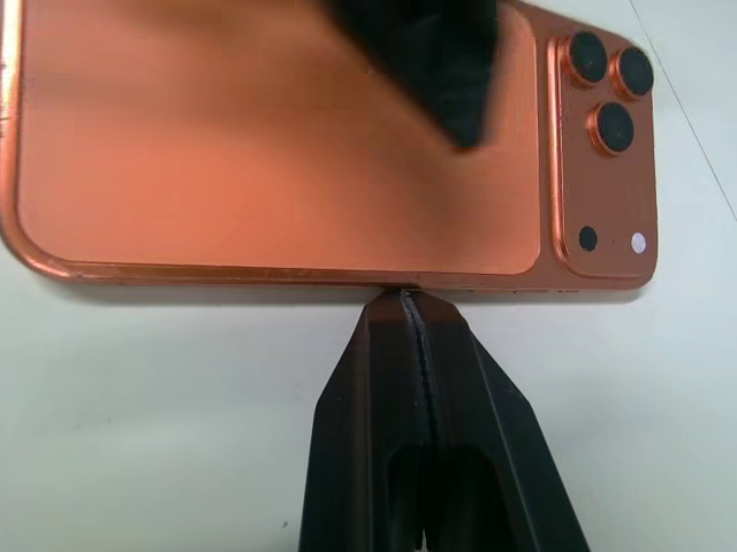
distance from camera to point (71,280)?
About 3 inches

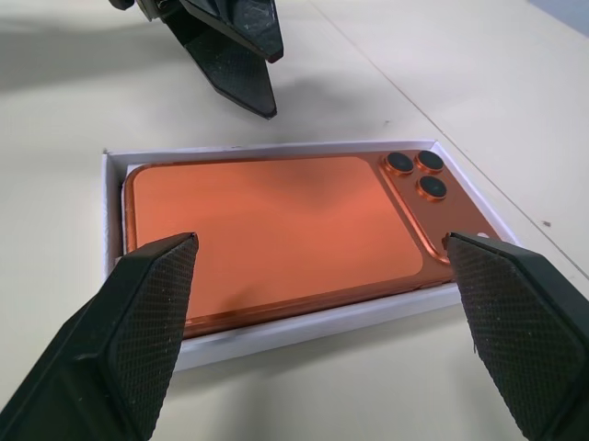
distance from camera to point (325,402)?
About 5 inches

